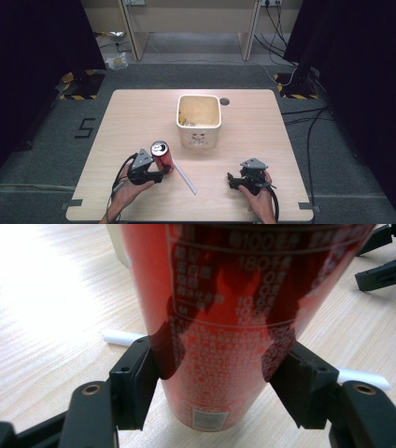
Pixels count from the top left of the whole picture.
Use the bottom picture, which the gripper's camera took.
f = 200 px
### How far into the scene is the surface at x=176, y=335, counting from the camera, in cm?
5.8 centimeters

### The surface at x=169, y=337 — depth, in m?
0.060 meters

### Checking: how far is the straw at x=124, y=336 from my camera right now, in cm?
17.4 centimeters

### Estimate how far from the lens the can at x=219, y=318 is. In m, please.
0.048 meters

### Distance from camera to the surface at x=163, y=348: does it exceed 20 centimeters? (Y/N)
N

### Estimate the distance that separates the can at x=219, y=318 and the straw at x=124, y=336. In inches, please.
5.6 inches

